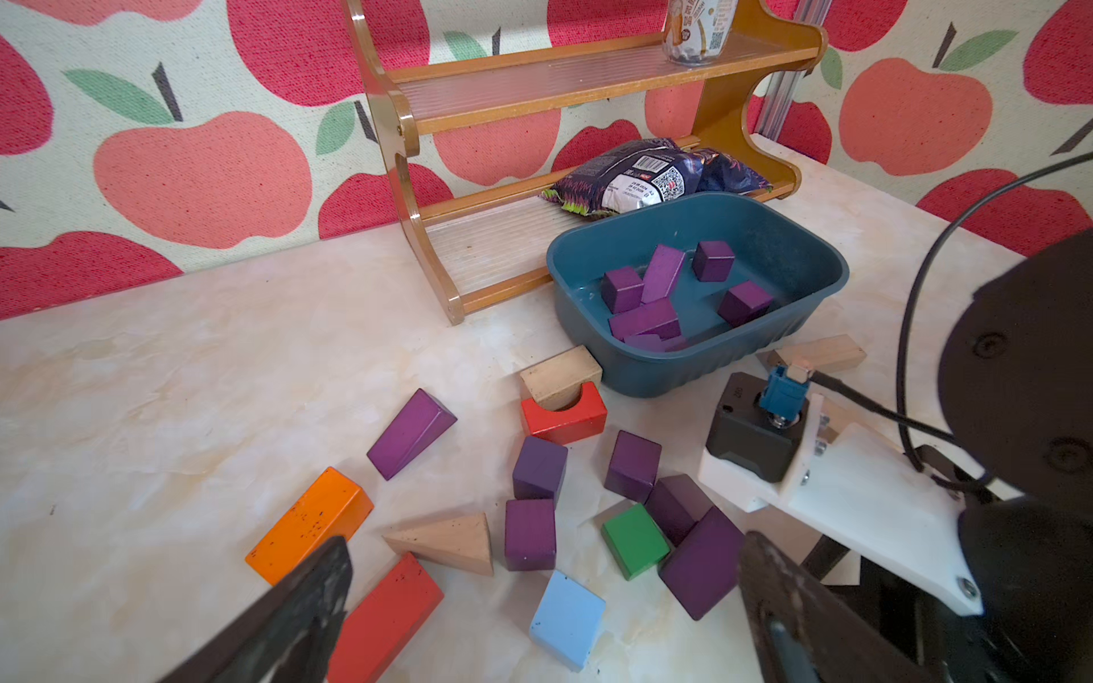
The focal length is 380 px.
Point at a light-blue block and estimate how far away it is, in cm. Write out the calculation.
Location: (571, 608)
Edge pixels: (537, 608), (596, 634)
Size in the image = √((596 - 537)² + (634 - 608)²) = 64 px
True size ≈ 3.1 cm
Depth = focal length × true size / size in the image = 380 × 3.1 / 64 = 18.4 cm
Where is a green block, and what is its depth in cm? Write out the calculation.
Location: (632, 534)
Edge pixels: (612, 554), (657, 527)
Size in the image = √((657 - 612)² + (554 - 527)²) = 52 px
True size ≈ 3.1 cm
Depth = focal length × true size / size in the image = 380 × 3.1 / 52 = 22.7 cm
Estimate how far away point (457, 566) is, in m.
0.227
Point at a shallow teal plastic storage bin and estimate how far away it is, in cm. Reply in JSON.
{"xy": [783, 257], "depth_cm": 37.2}
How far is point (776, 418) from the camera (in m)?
0.157
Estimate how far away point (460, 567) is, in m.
0.226
